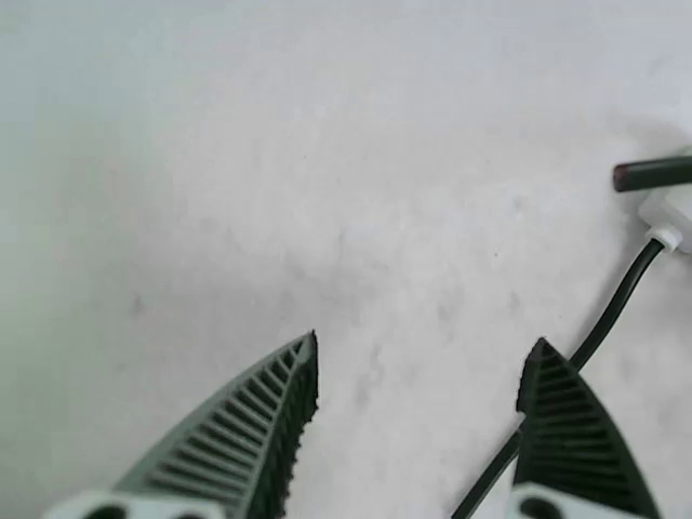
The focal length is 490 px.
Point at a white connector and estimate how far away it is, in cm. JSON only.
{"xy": [666, 208], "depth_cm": 19.8}
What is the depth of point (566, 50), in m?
0.239
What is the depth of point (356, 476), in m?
0.186
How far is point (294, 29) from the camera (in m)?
0.249
